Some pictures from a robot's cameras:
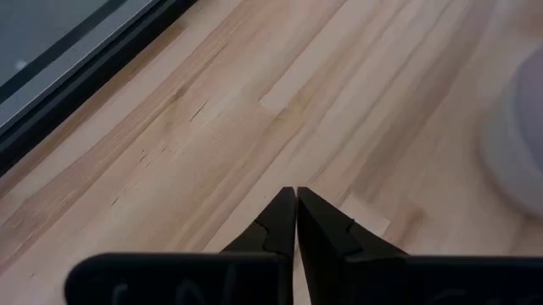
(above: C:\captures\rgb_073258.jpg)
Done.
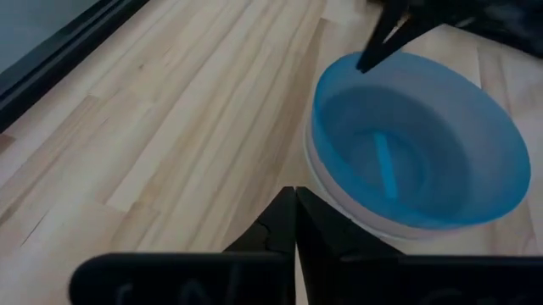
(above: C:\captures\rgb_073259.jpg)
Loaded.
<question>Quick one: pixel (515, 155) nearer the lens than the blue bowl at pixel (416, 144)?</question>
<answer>yes</answer>
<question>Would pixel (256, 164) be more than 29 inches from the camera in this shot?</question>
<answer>no</answer>
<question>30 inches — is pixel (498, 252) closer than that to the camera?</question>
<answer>yes</answer>
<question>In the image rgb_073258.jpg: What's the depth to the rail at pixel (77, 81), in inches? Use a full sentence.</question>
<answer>The rail at pixel (77, 81) sits 9.6 inches from the camera.</answer>
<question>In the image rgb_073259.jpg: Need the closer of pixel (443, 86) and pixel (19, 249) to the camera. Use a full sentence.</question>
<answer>Between pixel (443, 86) and pixel (19, 249), the one closer to the camera is pixel (19, 249).</answer>
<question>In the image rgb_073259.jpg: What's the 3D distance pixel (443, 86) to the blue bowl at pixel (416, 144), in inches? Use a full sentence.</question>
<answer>The distance of pixel (443, 86) from the blue bowl at pixel (416, 144) is about 2.5 inches.</answer>
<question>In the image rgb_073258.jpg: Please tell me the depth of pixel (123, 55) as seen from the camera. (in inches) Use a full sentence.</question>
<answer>From where the picture was taken, pixel (123, 55) is about 10.3 inches away.</answer>
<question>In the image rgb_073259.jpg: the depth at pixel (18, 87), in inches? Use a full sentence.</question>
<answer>Pixel (18, 87) has a depth from the camera of 10.9 inches.</answer>
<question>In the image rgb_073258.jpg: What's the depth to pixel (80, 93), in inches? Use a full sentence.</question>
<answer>The estimated depth of pixel (80, 93) from the camera is 9.7 inches.</answer>
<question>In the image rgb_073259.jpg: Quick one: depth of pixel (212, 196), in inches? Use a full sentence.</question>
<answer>In camera coordinates, pixel (212, 196) has a depth of 10.6 inches.</answer>
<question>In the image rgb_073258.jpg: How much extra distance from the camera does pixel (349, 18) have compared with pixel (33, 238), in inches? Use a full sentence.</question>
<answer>The additional distance from the camera to pixel (349, 18), beyond pixel (33, 238), is 3.1 inches.</answer>
